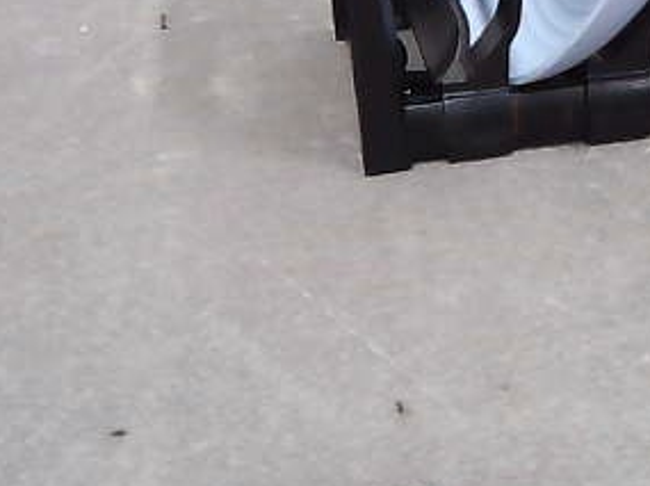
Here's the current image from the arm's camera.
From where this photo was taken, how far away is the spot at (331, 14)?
Around 18.2 in
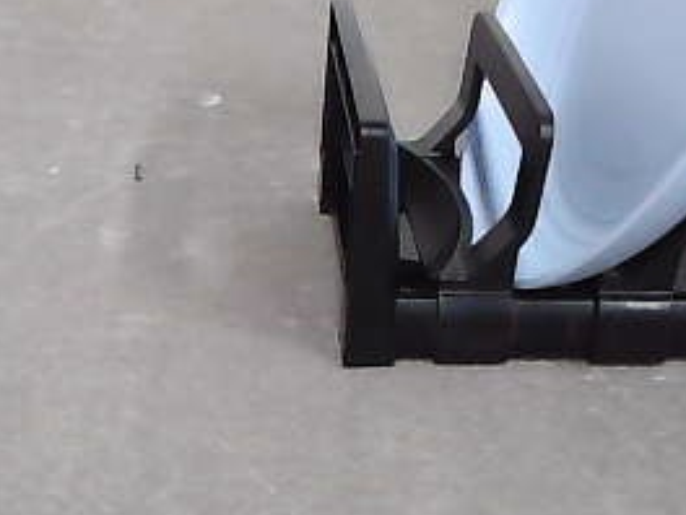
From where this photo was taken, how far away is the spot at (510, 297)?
Around 14.6 in
